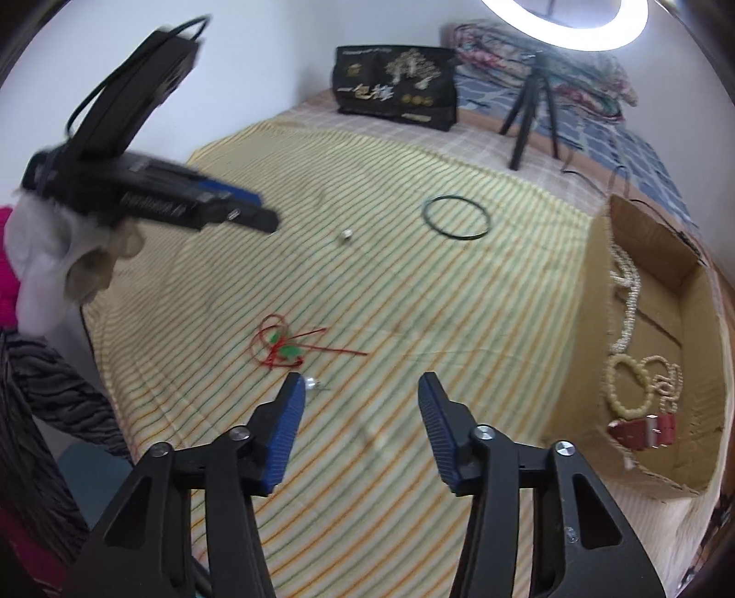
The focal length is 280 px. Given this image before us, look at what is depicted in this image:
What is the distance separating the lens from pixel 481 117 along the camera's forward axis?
1.455 feet

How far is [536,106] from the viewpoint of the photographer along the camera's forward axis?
26.8 centimetres

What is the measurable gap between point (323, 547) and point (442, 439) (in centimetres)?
11.9

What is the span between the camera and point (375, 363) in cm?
18.7

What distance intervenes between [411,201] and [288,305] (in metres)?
0.166

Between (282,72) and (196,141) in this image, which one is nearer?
(196,141)

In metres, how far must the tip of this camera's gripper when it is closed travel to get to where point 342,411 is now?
0.053

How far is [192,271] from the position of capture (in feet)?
0.829

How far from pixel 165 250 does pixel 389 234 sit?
26.3cm

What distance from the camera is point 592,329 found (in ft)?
0.470

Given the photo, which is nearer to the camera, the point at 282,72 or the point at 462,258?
the point at 462,258

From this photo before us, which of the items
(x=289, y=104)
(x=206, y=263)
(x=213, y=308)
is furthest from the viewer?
(x=289, y=104)

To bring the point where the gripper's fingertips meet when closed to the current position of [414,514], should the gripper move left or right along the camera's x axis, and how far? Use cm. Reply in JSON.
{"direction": "right", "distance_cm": 2.9}

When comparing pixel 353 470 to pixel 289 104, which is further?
pixel 289 104

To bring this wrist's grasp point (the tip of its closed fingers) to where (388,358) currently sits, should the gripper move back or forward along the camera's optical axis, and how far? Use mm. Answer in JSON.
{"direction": "forward", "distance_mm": 59}

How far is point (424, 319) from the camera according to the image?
0.202 meters

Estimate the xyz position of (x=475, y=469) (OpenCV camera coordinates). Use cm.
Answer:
(3.1, 4.5, 6.3)

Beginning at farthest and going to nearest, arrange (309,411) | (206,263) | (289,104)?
(289,104) > (206,263) > (309,411)

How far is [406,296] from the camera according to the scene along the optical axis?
21.3 cm

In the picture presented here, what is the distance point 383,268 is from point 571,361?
6.64 inches

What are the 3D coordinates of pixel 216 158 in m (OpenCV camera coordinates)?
(-0.248, -0.251, 0.389)

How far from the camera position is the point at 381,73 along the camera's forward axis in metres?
0.372

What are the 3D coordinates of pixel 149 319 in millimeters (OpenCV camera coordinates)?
(-212, 14, 223)

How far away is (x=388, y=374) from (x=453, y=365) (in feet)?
0.146

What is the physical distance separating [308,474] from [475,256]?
0.698 ft

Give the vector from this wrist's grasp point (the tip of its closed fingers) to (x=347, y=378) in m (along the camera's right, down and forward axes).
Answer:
(-0.011, 0.011, 0.054)

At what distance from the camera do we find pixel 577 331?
17.7 centimetres
